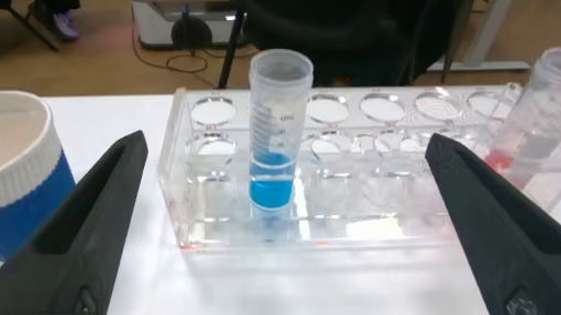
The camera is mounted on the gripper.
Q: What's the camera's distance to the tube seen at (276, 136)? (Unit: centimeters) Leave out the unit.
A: 18.0
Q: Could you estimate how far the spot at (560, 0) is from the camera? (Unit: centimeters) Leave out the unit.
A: 234.7
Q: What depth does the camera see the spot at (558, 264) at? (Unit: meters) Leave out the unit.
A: 0.079
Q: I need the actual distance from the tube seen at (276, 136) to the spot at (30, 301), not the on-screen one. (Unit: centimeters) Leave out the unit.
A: 12.8
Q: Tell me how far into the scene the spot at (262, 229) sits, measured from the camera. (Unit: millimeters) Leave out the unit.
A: 230
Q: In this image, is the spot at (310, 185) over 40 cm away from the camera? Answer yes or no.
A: No.
